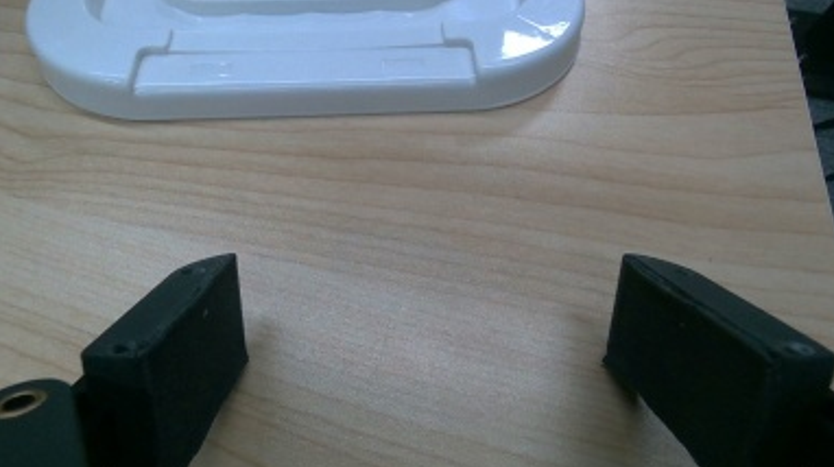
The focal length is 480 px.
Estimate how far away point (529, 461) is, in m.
0.092
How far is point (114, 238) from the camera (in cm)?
11.6
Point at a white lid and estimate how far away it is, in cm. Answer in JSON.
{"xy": [302, 51], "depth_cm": 13.4}
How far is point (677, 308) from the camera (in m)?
0.071
